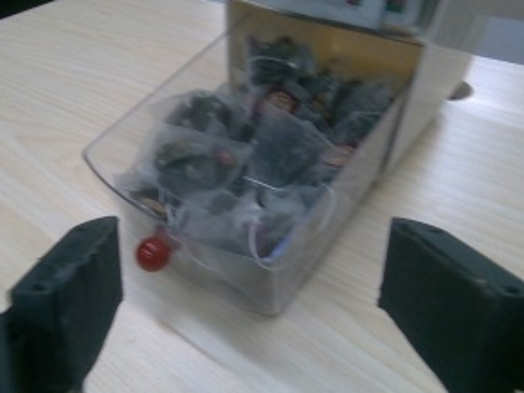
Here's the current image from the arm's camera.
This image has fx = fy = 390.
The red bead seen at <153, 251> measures 16 mm across.
